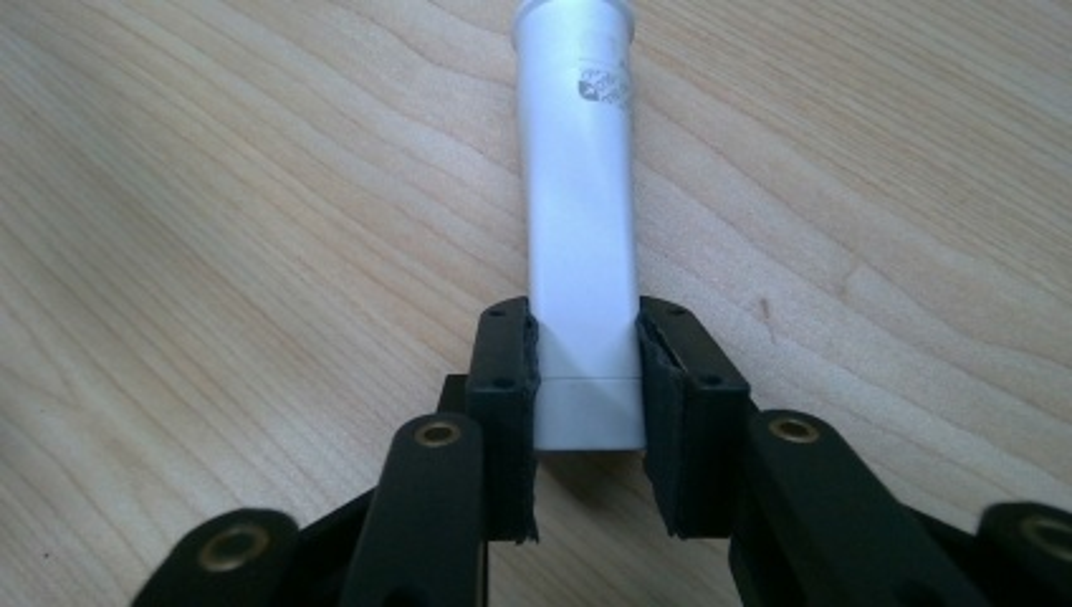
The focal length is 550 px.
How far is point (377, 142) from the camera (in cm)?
12.7
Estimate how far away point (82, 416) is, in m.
0.111
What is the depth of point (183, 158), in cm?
12.6
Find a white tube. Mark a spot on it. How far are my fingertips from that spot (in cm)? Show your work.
Where the fingertips would meet: at (578, 335), depth ≈ 11.2 cm
White tube: at (580, 216), depth ≈ 8.6 cm
Ahead = object depth - fingertip depth = 8.6 - 11.2 = -2.6 cm
Right of the fingertips ≈ -0.2 cm
Down from the fingertips ≈ -2.0 cm
Total distance = sqrt(ahead^2 + right^2 + down^2) = sqrt((-2.6)^2 + (-0.2)^2 + (-2.0)^2) = 3.3 cm
